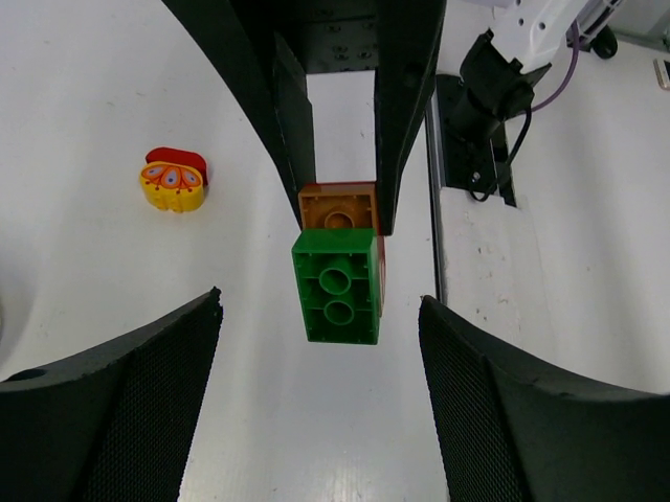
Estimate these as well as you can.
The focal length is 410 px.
How far is the spot at pixel column 482, row 100 from me, looking through this camera?
1: 0.923 m 2: 0.481 m
2
Say whether the spot at pixel column 603, row 138 is located less than 0.3 m from the camera that shot this.
1: No 2: Yes
1
Say whether the spot at pixel column 63, row 248 sits closer to the lens than the spot at pixel column 119, row 469 does.
1: Yes 2: No
2
For this image, determine the depth of the spot at pixel column 545, row 170.
1: 1.159 m 2: 2.246 m 3: 0.598 m
3
What's the camera depth reading for the spot at pixel column 393, row 267?
1: 0.066 m 2: 0.128 m 3: 0.474 m 4: 0.246 m
3
From this vantage point, how far off is the spot at pixel column 35, row 174?
1: 0.253 m 2: 0.429 m
2
How far do you reckon the spot at pixel column 119, row 469 is from the spot at pixel column 545, row 170?
1: 0.647 m 2: 1.351 m 3: 0.310 m 4: 2.818 m
1
So how far is the spot at pixel column 63, row 248 from the spot at pixel column 603, row 138?
1: 0.449 m 2: 0.767 m 3: 1.310 m
2
